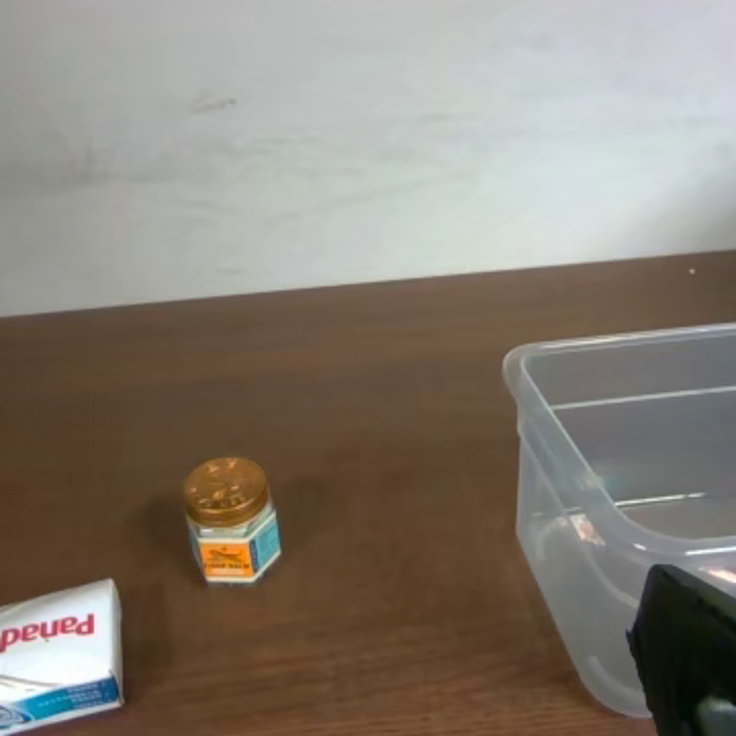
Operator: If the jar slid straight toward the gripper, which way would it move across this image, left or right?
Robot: right
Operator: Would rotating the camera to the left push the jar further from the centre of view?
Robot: no
